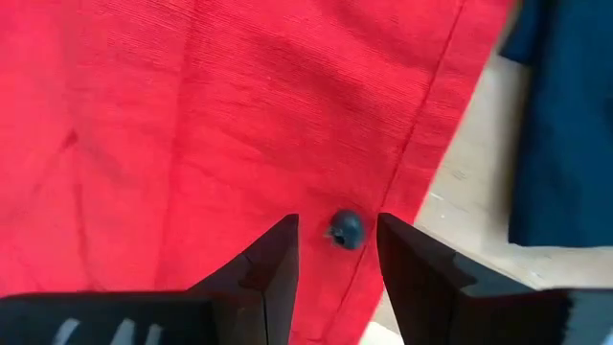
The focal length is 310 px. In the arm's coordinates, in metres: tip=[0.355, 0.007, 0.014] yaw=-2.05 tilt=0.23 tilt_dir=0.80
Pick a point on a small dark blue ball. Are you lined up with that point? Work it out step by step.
Small dark blue ball: pixel (346, 228)
Where the gripper would land: (347, 210)
Error right in the image ≈ 0.000 m
Error up in the image ≈ -0.007 m
Image right, in the arm's axes = (cos(yaw), sin(yaw)) = (cos(-2.05), sin(-2.05)) = (-0.461, -0.887)
Image up, in the arm's axes = (-sin(yaw), cos(yaw)) = (0.887, -0.461)
Move = error right × image right + error up × image up = 0.000 × (-0.461, -0.887) + (-0.007) × (0.887, -0.461) = (-0.006, 0.003) m
New position = tip + move = (0.355, 0.007) + (-0.006, 0.003) = (0.349, 0.010) m
Distance to move = √((-0.006)² + 0.003²) = 0.007 m
Lined up (within 0.02 m)? 0.007 < 0.02, so yes
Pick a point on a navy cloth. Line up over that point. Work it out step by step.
Navy cloth: pixel (561, 125)
Where the gripper would land: (347, 210)
Error right in the image ≈ 0.070 m
Error up in the image ≈ 0.035 m
Image right, in the arm's axes = (cos(yaw), sin(yaw)) = (cos(-2.05), sin(-2.05)) = (-0.461, -0.887)
Image up, in the arm's axes = (-sin(yaw), cos(yaw)) = (0.887, -0.461)
Move = error right × image right + error up × image up = 0.070 × (-0.461, -0.887) + 0.035 × (0.887, -0.461) = (-0.001, -0.078) m
New position = tip + move = (0.355, 0.007) + (-0.001, -0.078) = (0.354, -0.071) m
Distance to move = √((-0.001)² + (-0.078)²) = 0.078 m
Already lined up (within 0.02 m)? 0.078 ≥ 0.02, so no
